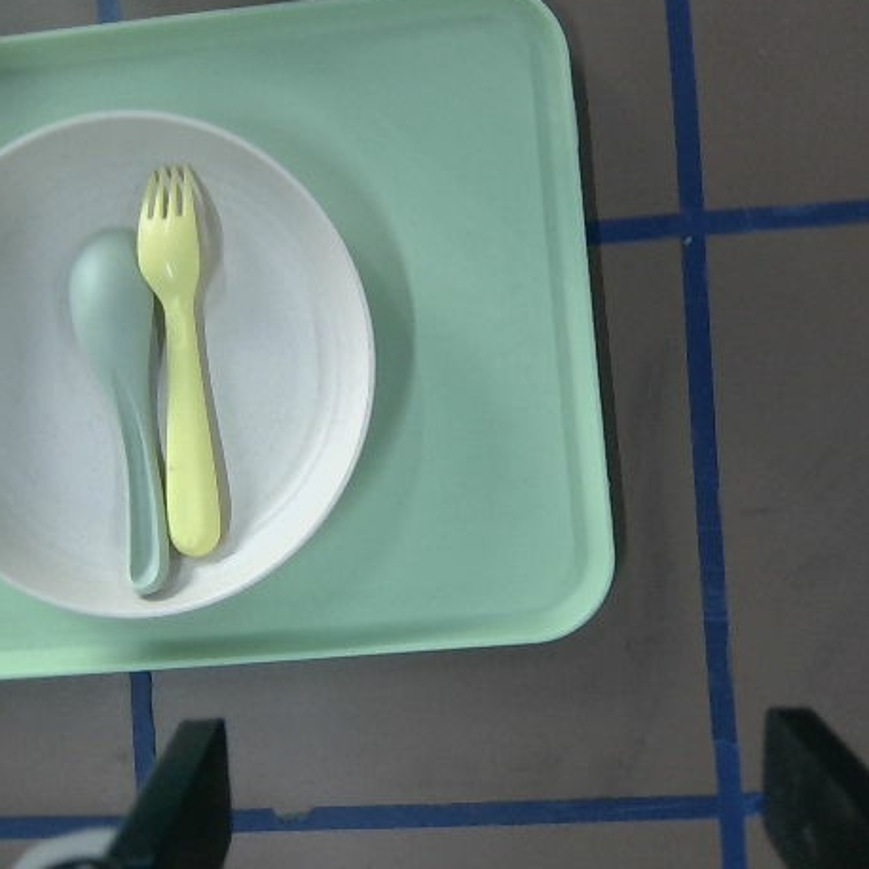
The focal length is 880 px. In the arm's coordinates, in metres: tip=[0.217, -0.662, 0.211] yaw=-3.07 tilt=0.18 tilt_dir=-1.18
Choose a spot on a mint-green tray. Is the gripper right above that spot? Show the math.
Mint-green tray: at (418, 105)
Going straight down, the gripper lands at: (488, 586)
Gap right in the picture: about -0.024 m
Gap up in the picture: about 0.200 m
Picture right, in the arm's axes = (cos(yaw), sin(yaw)) = (cos(-3.07), sin(-3.07)) = (-0.997, -0.072)
Picture up, in the arm's axes = (-sin(yaw), cos(yaw)) = (0.072, -0.997)
Move = gap right * picture right + gap up * picture up = -0.024 * (-0.997, -0.072) + 0.200 * (0.072, -0.997) = (0.038, -0.198) m
Target = tip + move = (0.217, -0.662) + (0.038, -0.198) = (0.255, -0.860) m
Distance to move = sqrt(0.038^2 + (-0.198)^2) = 0.202 m
Lined up (within 0.02 m)? 0.202 >= 0.02, so no
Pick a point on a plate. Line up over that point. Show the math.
Plate: at (6, 424)
Going straight down, the gripper lands at: (488, 586)
Gap right in the picture: about -0.201 m
Gap up in the picture: about 0.073 m
Picture right, in the arm's axes = (cos(yaw), sin(yaw)) = (cos(-3.07), sin(-3.07)) = (-0.997, -0.072)
Picture up, in the arm's axes = (-sin(yaw), cos(yaw)) = (0.072, -0.997)
Move = gap right * picture right + gap up * picture up = -0.201 * (-0.997, -0.072) + 0.073 * (0.072, -0.997) = (0.206, -0.058) m
Target = tip + move = (0.217, -0.662) + (0.206, -0.058) = (0.423, -0.720) m
Distance to move = sqrt(0.206^2 + (-0.058)^2) = 0.214 m
Lined up before moving (within 0.02 m)? 0.214 >= 0.02, so no
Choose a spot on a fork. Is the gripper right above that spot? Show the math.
Fork: at (169, 243)
Going straight down, the gripper lands at: (488, 586)
Gap right in the picture: about -0.122 m
Gap up in the picture: about 0.141 m
Picture right, in the arm's axes = (cos(yaw), sin(yaw)) = (cos(-3.07), sin(-3.07)) = (-0.997, -0.072)
Picture up, in the arm's axes = (-sin(yaw), cos(yaw)) = (0.072, -0.997)
Move = gap right * picture right + gap up * picture up = -0.122 * (-0.997, -0.072) + 0.141 * (0.072, -0.997) = (0.132, -0.132) m
Target = tip + move = (0.217, -0.662) + (0.132, -0.132) = (0.349, -0.794) m
Distance to move = sqrt(0.132^2 + (-0.132)^2) = 0.187 m
Lined up (within 0.02 m)? 0.187 >= 0.02, so no
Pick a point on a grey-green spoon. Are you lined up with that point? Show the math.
Grey-green spoon: at (110, 295)
Going straight down, the gripper lands at: (488, 586)
Gap right in the picture: about -0.148 m
Gap up in the picture: about 0.122 m
Picture right, in the arm's axes = (cos(yaw), sin(yaw)) = (cos(-3.07), sin(-3.07)) = (-0.997, -0.072)
Picture up, in the arm's axes = (-sin(yaw), cos(yaw)) = (0.072, -0.997)
Move = gap right * picture right + gap up * picture up = -0.148 * (-0.997, -0.072) + 0.122 * (0.072, -0.997) = (0.156, -0.111) m
Target = tip + move = (0.217, -0.662) + (0.156, -0.111) = (0.373, -0.773) m
Distance to move = sqrt(0.156^2 + (-0.111)^2) = 0.191 m
Lined up (within 0.02 m)? 0.191 >= 0.02, so no
